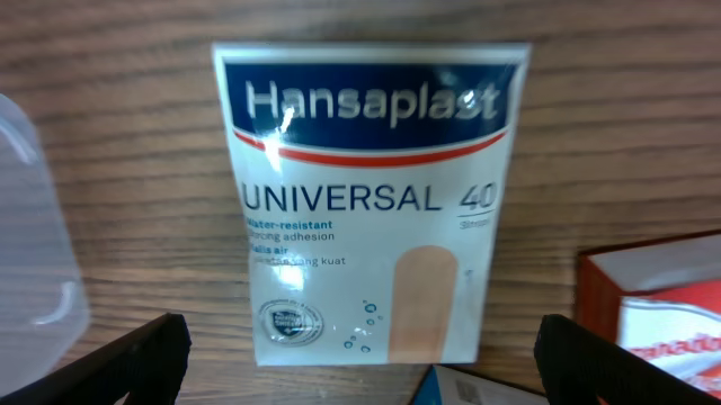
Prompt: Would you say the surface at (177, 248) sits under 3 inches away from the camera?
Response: No.

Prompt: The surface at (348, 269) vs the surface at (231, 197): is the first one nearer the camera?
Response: Yes.

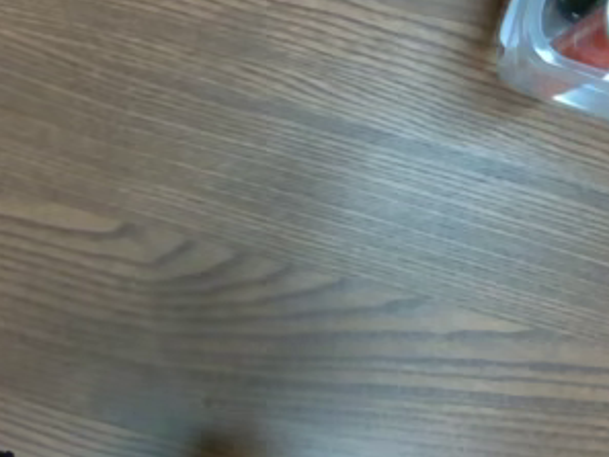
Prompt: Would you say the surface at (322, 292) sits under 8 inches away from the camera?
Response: No.

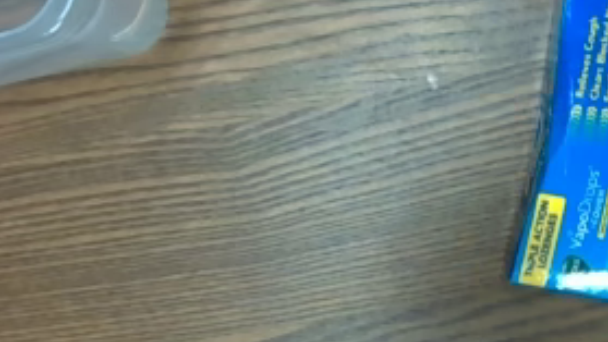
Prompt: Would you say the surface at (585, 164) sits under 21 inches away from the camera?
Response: Yes.

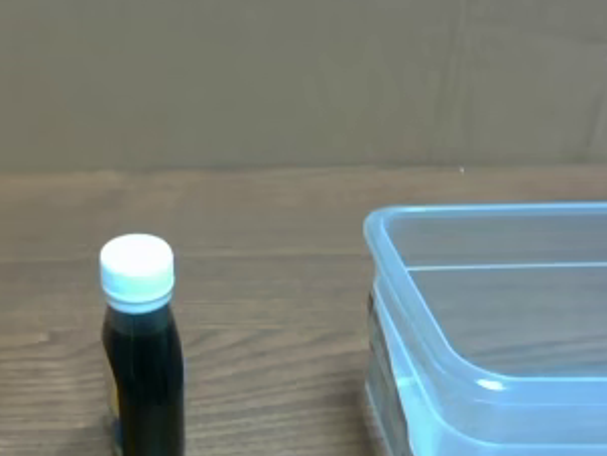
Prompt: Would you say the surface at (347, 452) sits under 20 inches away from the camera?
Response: Yes.

